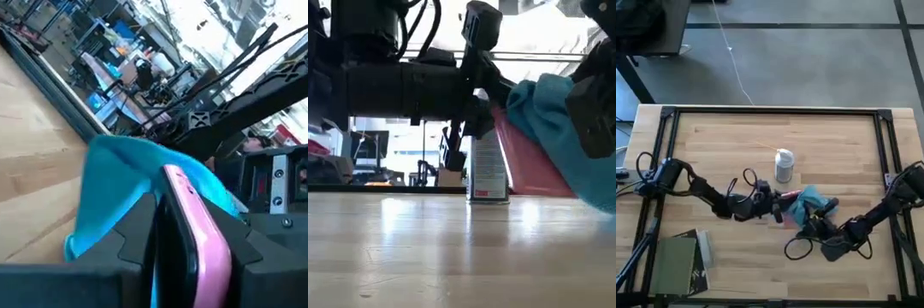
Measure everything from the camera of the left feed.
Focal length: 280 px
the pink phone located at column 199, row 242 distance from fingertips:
4.5 centimeters
